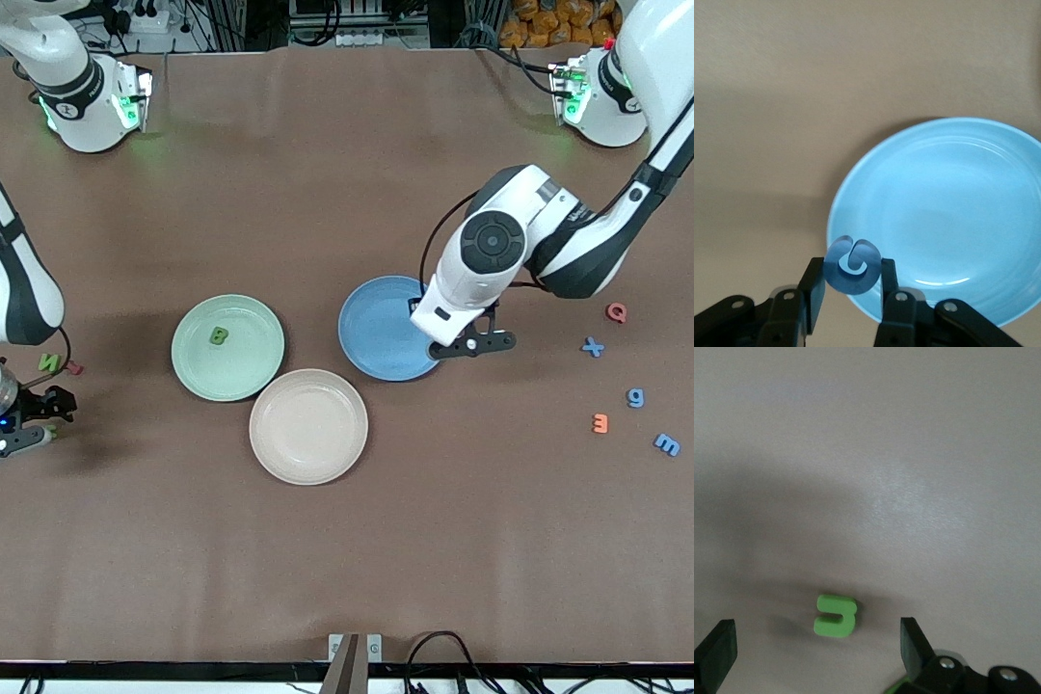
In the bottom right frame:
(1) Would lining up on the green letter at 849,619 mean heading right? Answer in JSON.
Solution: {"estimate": true}
